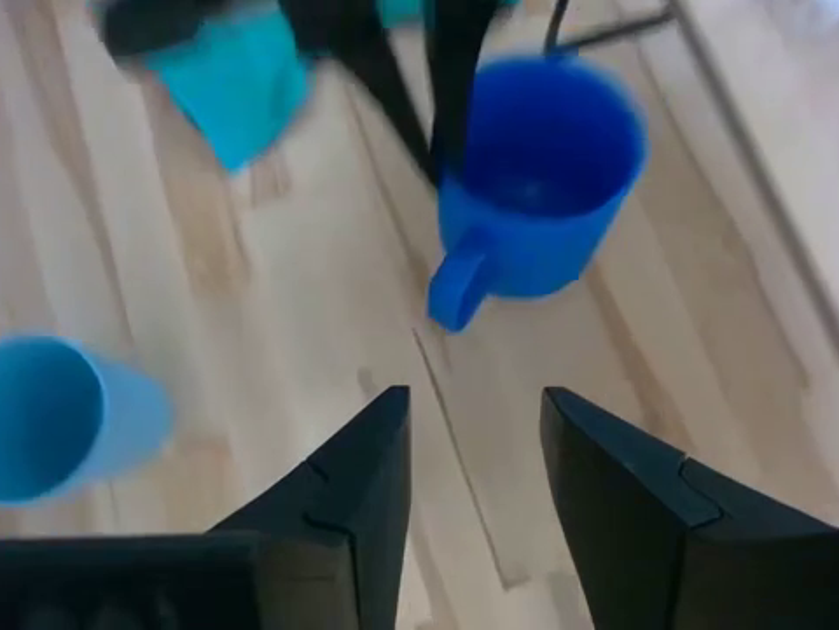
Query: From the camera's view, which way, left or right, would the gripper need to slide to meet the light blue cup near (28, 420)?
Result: left
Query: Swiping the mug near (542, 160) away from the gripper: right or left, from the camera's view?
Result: right
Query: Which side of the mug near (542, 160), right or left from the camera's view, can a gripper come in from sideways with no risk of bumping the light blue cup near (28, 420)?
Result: right
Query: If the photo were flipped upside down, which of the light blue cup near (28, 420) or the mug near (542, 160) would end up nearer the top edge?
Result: the light blue cup
